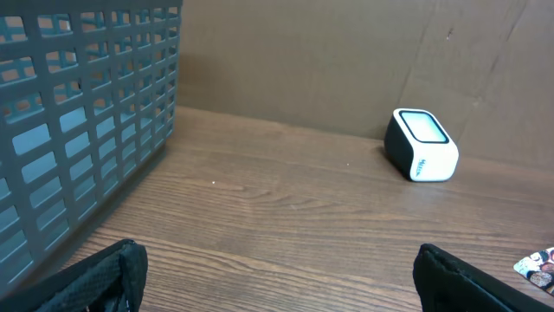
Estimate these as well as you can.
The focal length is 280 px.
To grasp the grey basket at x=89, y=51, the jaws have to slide left.
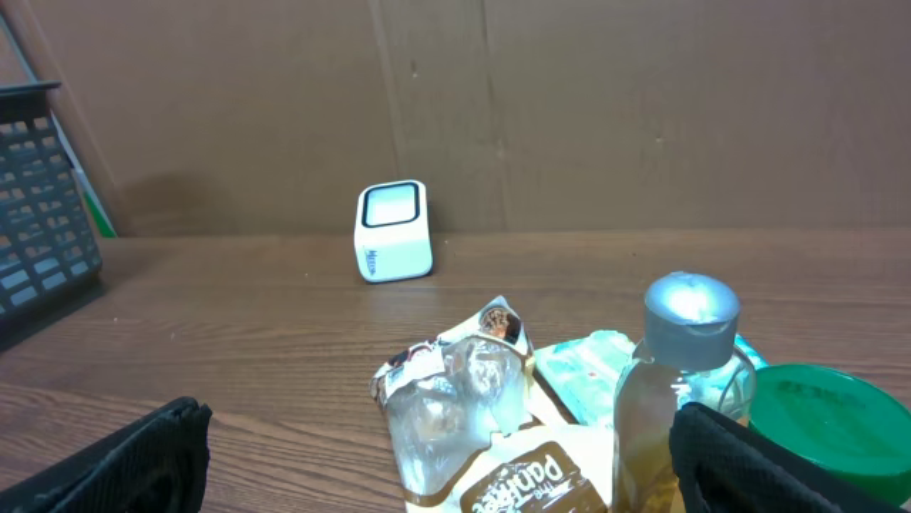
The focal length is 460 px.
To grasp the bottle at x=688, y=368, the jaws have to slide right.
